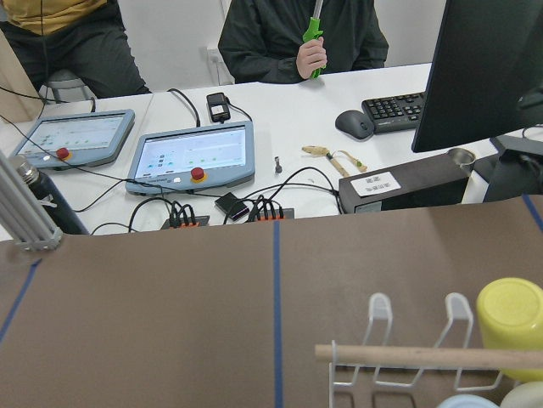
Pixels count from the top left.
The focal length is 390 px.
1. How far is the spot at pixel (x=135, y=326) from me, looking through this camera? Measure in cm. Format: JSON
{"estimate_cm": 54.3}
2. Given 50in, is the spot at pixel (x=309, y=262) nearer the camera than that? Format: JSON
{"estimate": true}
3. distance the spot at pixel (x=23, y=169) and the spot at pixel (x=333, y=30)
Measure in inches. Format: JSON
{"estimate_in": 39.8}
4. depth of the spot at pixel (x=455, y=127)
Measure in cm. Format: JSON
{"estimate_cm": 66.0}
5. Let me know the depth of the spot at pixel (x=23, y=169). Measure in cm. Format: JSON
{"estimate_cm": 64.6}
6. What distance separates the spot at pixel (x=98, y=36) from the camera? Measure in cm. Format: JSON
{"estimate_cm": 140.8}
